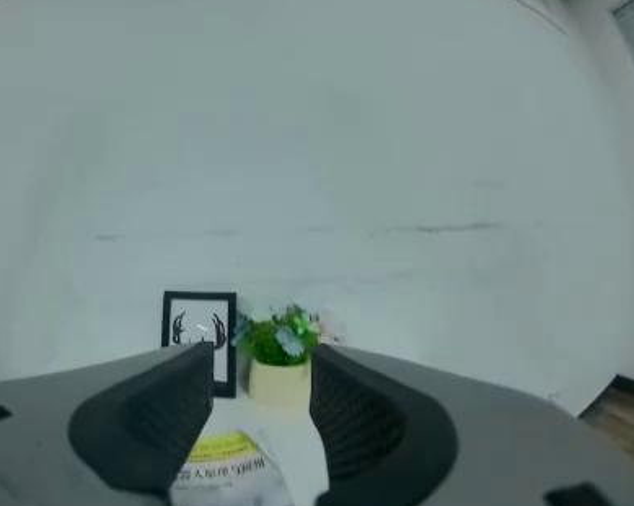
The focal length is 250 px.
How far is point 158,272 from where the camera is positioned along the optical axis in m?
0.44

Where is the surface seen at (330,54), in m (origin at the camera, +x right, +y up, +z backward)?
(0.056, 0.487, -0.506)

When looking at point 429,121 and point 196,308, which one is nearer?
point 196,308

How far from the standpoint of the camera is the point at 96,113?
1.232 ft

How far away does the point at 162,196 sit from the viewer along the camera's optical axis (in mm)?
435

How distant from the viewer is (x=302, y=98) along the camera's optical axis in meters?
0.49

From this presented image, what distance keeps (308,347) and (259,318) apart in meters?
0.10

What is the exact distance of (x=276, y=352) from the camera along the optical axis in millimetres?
425

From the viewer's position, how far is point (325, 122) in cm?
51.1

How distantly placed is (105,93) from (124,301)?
0.51 metres

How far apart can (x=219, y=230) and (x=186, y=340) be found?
0.23 m

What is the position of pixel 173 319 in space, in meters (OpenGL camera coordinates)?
(-0.278, -0.142, -0.433)

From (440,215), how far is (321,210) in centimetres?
30.0

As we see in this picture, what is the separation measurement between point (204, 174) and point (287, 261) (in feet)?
0.83

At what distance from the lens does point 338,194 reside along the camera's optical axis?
0.52 m

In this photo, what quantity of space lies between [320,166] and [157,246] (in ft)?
1.27

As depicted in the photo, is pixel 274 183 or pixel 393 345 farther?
pixel 393 345

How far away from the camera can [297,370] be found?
0.42 m

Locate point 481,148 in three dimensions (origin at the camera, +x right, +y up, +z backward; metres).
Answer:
(0.478, 0.274, -0.625)

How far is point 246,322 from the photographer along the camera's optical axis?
0.46 meters

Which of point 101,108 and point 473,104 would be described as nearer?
point 101,108
